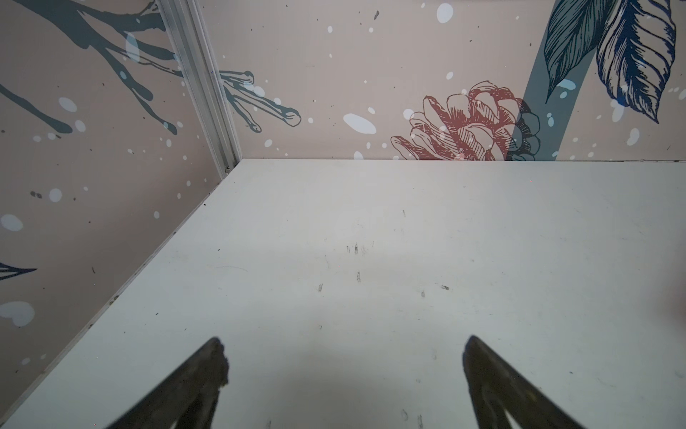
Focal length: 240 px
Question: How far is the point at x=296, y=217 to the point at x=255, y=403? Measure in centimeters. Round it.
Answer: Approx. 20 cm.

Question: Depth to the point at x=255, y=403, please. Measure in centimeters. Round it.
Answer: Approx. 17 cm.

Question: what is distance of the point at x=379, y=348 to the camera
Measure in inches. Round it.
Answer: Approx. 8 in.

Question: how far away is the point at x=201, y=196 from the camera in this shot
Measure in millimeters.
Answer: Approx. 453 mm.

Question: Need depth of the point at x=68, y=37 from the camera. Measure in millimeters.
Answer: Approx. 249 mm.

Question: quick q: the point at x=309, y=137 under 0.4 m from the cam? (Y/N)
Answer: N.

